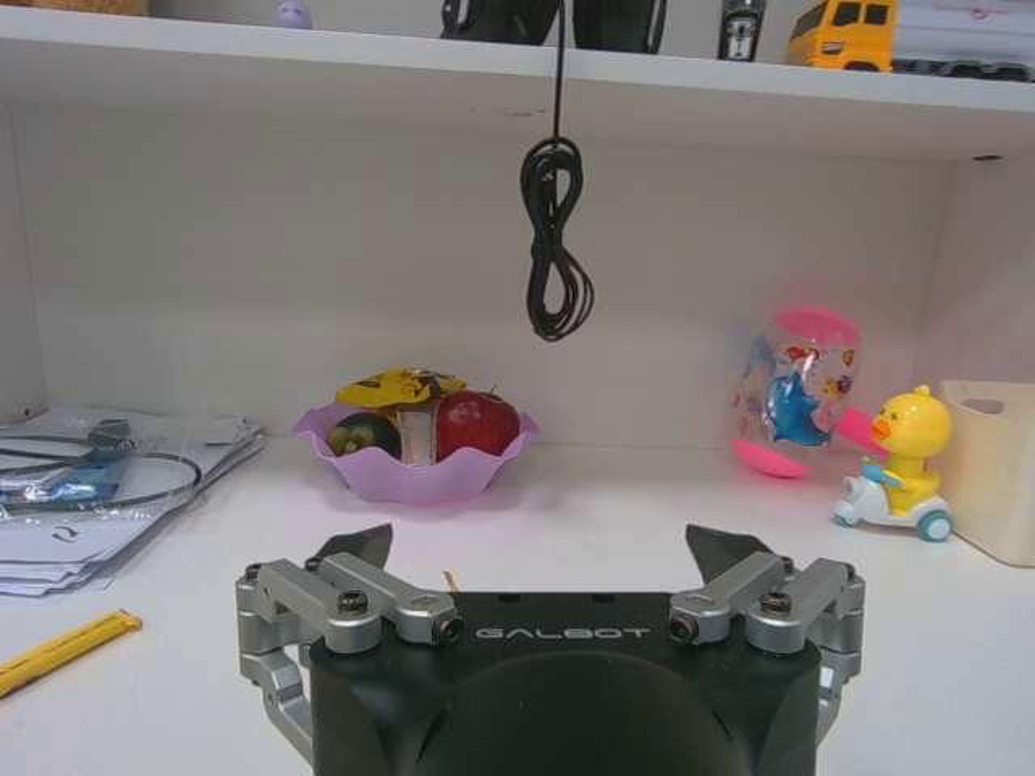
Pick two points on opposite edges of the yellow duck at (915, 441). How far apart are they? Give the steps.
True size: about 8.8 cm
Opposite edges: (904, 392), (928, 498)
Size in the image = sqrt((928 - 904)^2 + (498 - 392)^2) = 109 px
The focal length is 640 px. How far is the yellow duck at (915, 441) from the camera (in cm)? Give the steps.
Depth = focal length * true size / size in the image = 640 * 8.8 / 109 = 51.7 cm
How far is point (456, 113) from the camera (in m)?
0.548
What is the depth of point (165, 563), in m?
0.427
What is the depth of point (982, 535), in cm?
50.4
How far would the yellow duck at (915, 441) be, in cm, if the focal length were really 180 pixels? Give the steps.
Depth = focal length * true size / size in the image = 180 * 8.8 / 109 = 14.5 cm
